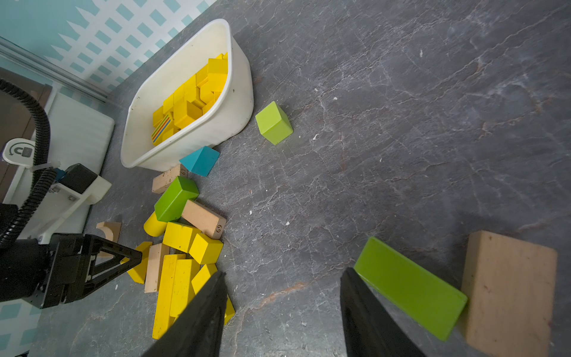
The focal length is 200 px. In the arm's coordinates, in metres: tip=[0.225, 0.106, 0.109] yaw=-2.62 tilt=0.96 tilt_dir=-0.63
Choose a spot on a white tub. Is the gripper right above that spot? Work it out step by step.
White tub: pixel (227, 118)
Spot straight below the gripper: (340, 274)
Gap right in the picture ≈ -0.115 m
Gap up in the picture ≈ 0.167 m
Picture right, in the arm's axes = (cos(yaw), sin(yaw)) = (cos(-2.62), sin(-2.62)) = (-0.867, -0.498)
Picture up, in the arm's axes = (-sin(yaw), cos(yaw)) = (0.498, -0.867)
Move = gap right · picture right + gap up · picture up = -0.115 · (-0.867, -0.498) + 0.167 · (0.498, -0.867) = (0.183, -0.088) m
Goal = tip + move = (0.225, 0.106) + (0.183, -0.088) = (0.408, 0.018) m
Distance to move = √(0.183² + (-0.088)²) = 0.203 m
Lined up (within 0.02 m)? 0.203 ≥ 0.02, so no
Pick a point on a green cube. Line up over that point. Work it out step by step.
Green cube: pixel (274, 125)
Spot straight below the gripper: (340, 274)
Gap right in the picture ≈ -0.049 m
Gap up in the picture ≈ 0.141 m
Picture right, in the arm's axes = (cos(yaw), sin(yaw)) = (cos(-2.62), sin(-2.62)) = (-0.867, -0.498)
Picture up, in the arm's axes = (-sin(yaw), cos(yaw)) = (0.498, -0.867)
Move = gap right · picture right + gap up · picture up = -0.049 · (-0.867, -0.498) + 0.141 · (0.498, -0.867) = (0.113, -0.098) m
Goal = tip + move = (0.225, 0.106) + (0.113, -0.098) = (0.338, 0.008) m
Distance to move = √(0.113² + (-0.098)²) = 0.150 m
Lined up to begin with (within 0.02 m)? 0.150 ≥ 0.02, so no
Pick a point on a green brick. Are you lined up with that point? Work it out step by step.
Green brick: pixel (423, 295)
Spot straight below the gripper: (340, 274)
Gap right in the picture ≈ 0.059 m
Gap up in the picture ≈ -0.007 m
Picture right, in the arm's axes = (cos(yaw), sin(yaw)) = (cos(-2.62), sin(-2.62)) = (-0.867, -0.498)
Picture up, in the arm's axes = (-sin(yaw), cos(yaw)) = (0.498, -0.867)
Move = gap right · picture right + gap up · picture up = 0.059 · (-0.867, -0.498) + (-0.007) · (0.498, -0.867) = (-0.055, -0.023) m
Goal = tip + move = (0.225, 0.106) + (-0.055, -0.023) = (0.170, 0.083) m
Distance to move = √((-0.055)² + (-0.023)²) = 0.060 m
Lined up (within 0.02 m)? 0.060 ≥ 0.02, so no
